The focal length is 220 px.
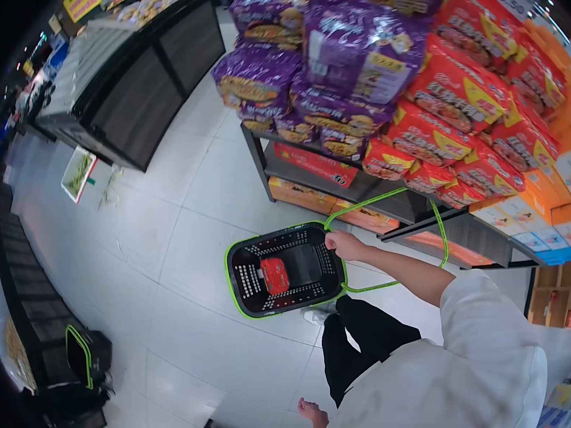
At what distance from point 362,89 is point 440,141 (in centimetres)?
20.7

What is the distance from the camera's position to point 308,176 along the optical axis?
95.4cm

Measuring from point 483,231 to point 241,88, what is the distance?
3.919ft

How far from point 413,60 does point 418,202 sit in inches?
33.02

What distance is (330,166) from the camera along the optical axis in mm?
838

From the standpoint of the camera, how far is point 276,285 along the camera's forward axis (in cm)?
118.8

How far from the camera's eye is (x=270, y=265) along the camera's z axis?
3.955 feet

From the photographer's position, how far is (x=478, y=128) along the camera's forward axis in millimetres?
289

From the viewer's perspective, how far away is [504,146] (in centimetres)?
27.4

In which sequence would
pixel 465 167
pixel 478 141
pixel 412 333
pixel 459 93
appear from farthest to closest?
pixel 412 333 → pixel 465 167 → pixel 478 141 → pixel 459 93

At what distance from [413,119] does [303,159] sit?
571mm

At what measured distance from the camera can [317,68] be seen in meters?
0.29

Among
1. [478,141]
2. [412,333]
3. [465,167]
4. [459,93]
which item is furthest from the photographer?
[412,333]

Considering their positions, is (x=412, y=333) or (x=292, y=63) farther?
(x=412, y=333)

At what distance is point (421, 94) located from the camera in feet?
0.99

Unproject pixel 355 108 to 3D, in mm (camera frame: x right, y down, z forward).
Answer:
(125, -200, 362)

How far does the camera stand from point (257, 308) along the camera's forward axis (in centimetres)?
100.6

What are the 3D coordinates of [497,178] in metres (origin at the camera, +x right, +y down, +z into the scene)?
(0.493, -0.097, 0.326)

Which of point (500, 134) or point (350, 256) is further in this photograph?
point (350, 256)

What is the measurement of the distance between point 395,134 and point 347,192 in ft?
1.69

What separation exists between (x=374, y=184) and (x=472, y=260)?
1.14 meters

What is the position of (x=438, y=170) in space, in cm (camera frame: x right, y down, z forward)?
(37.9, -11.8, 44.3)

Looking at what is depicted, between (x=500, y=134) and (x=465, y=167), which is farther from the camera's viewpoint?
(x=465, y=167)
